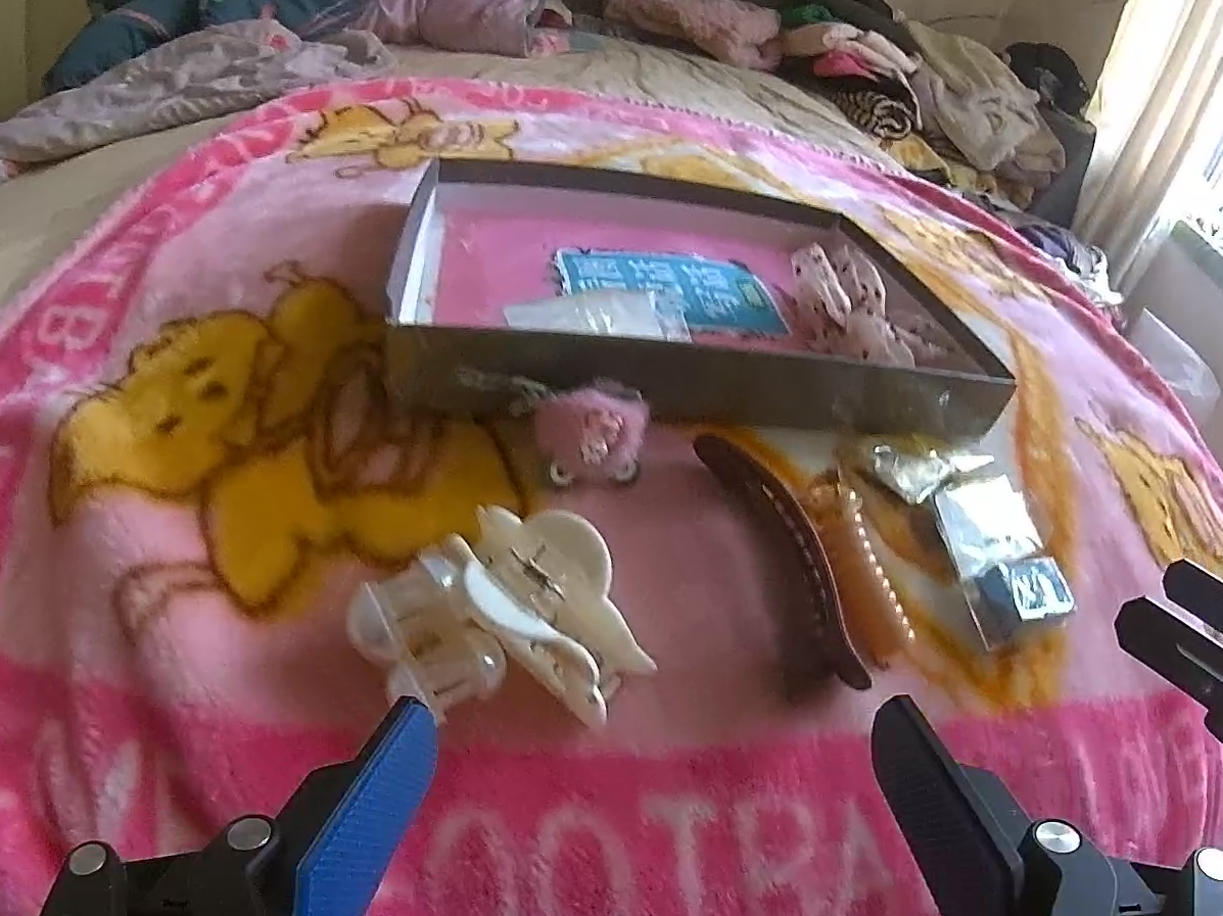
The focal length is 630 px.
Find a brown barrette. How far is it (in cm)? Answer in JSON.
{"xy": [790, 559], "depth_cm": 21.2}
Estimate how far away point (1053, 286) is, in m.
0.60
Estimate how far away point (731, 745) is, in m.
0.19
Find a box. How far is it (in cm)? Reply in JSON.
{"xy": [693, 385], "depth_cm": 24.4}
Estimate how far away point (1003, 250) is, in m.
0.63
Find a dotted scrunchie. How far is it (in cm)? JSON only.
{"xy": [856, 308], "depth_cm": 31.1}
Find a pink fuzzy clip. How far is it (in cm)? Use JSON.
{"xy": [596, 431], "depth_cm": 20.9}
